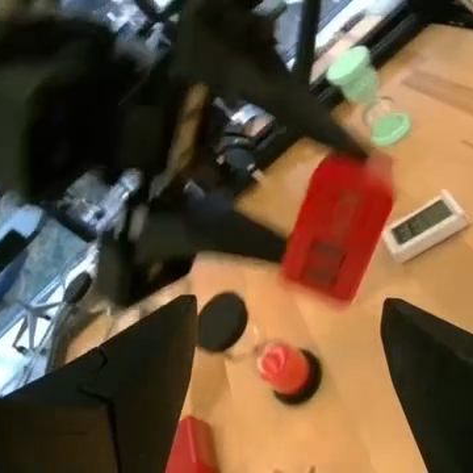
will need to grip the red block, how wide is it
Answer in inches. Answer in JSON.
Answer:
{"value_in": 1.1}
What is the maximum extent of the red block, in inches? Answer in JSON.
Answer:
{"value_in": 2.0}
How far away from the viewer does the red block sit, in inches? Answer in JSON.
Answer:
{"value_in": 5.8}
